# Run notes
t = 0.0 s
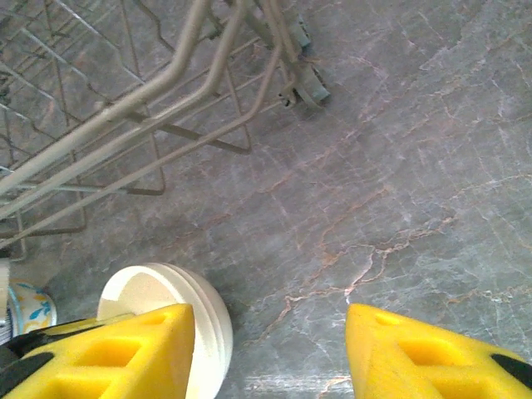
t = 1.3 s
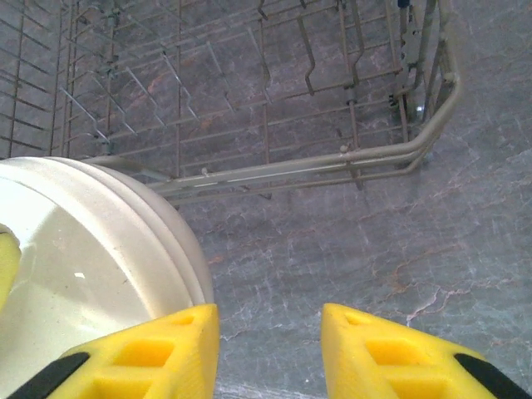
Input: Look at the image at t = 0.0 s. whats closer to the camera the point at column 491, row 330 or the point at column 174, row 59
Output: the point at column 174, row 59
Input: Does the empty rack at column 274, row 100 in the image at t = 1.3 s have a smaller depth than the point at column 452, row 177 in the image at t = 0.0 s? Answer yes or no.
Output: no
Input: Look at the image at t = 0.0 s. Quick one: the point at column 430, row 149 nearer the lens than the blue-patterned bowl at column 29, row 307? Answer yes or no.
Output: yes
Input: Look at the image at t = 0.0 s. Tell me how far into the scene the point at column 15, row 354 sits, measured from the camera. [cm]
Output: about 21 centimetres
